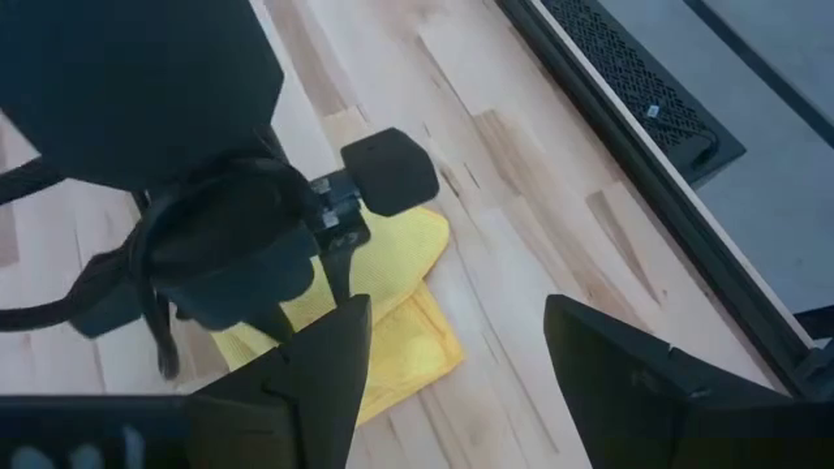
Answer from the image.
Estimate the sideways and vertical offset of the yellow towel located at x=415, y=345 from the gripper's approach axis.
0.014 meters to the left; 0.129 meters down

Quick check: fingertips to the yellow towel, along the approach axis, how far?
around 0.169 meters

